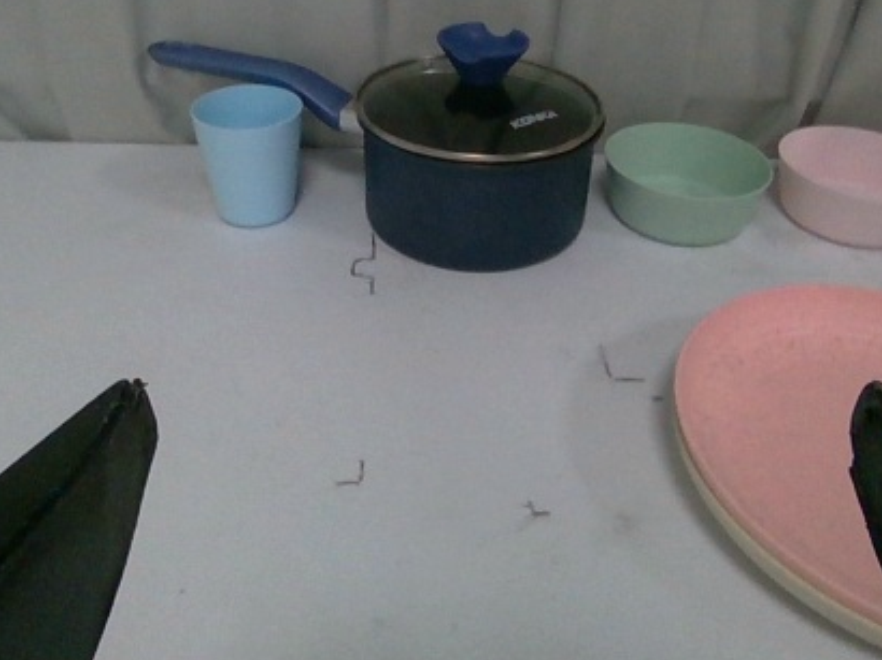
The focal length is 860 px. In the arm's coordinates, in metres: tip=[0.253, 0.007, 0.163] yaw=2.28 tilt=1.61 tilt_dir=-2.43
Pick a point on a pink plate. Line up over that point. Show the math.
Pink plate: pixel (777, 366)
Going straight down, the gripper lands: below the image
Error right in the image ≈ 0.207 m
Error up in the image ≈ 0.301 m
Image right, in the arm's axes = (cos(yaw), sin(yaw)) = (cos(2.28), sin(2.28)) = (-0.651, 0.759)
Image up, in the arm's axes = (-sin(yaw), cos(yaw)) = (-0.759, -0.651)
Move = error right × image right + error up × image up = 0.207 × (-0.651, 0.759) + 0.301 × (-0.759, -0.651) = (-0.363, -0.039) m
Target = tip + move = (0.253, 0.007) + (-0.363, -0.039) = (-0.110, -0.032) m
Length of the move = √((-0.363)² + (-0.039)²) = 0.365 m
Lined up already (within 0.02 m)? 0.365 ≥ 0.02, so no
